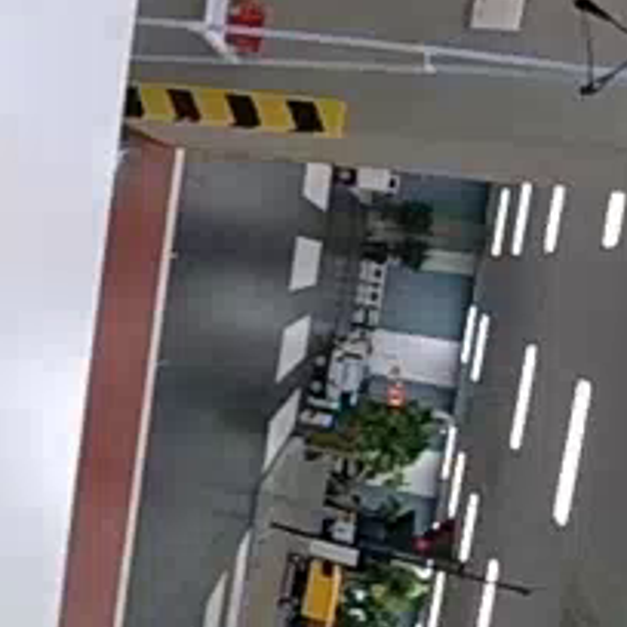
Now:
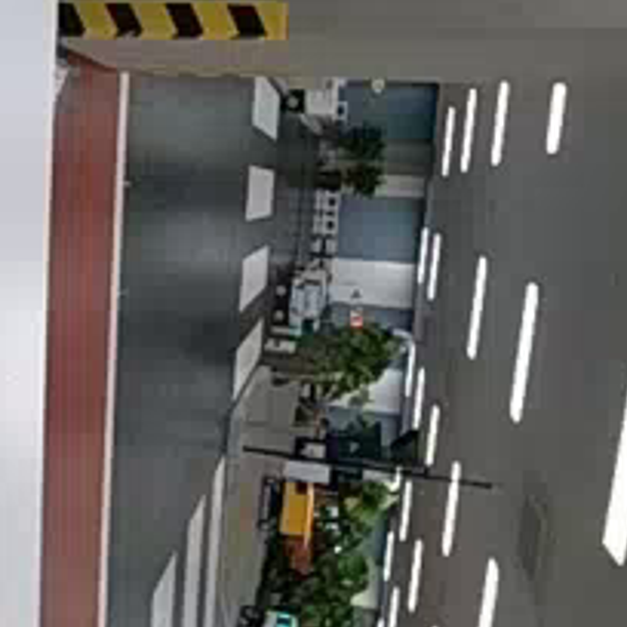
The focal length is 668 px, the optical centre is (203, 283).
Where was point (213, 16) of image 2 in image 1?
[272, 110]
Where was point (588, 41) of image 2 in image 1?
out of view
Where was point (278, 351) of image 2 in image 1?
[312, 423]
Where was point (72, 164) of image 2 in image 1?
[121, 236]
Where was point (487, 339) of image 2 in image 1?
[533, 432]
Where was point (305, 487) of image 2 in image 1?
[332, 568]
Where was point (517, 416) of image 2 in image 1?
[563, 519]
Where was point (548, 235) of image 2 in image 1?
[603, 331]
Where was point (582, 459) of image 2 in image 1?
out of view
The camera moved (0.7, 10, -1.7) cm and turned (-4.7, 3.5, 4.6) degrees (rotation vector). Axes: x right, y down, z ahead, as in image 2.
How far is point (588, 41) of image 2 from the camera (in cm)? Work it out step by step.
In image 1: out of view, so can't triangulate
Depth by eye ≈ 183.5 cm
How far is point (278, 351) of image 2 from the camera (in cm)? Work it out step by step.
In image 1: (312, 423)
Lens distortion: small
Without the rotation = (312, 423) rotated by (4.7, -3.5, -4.6) degrees = (278, 358)
Disparity in y = 358 − 351 = 7 px, too small to triangulate
Depth by eye ≈ 896.3 cm
